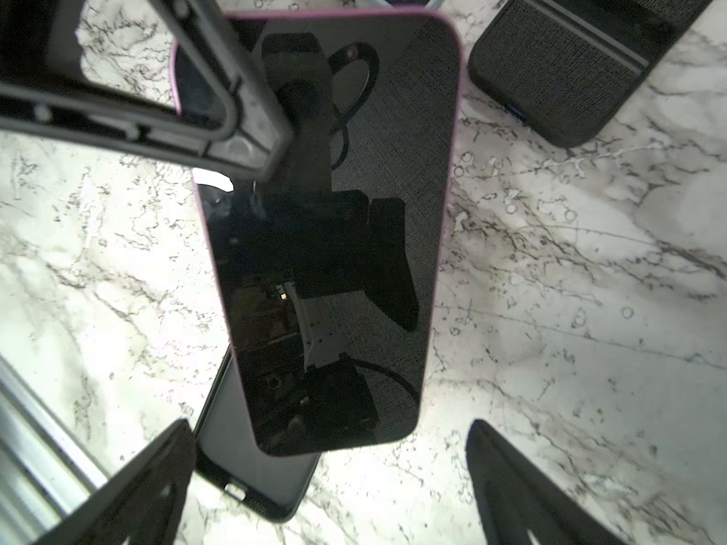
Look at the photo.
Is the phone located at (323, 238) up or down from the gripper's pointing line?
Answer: up
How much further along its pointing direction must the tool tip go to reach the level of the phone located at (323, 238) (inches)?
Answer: 1.1 inches
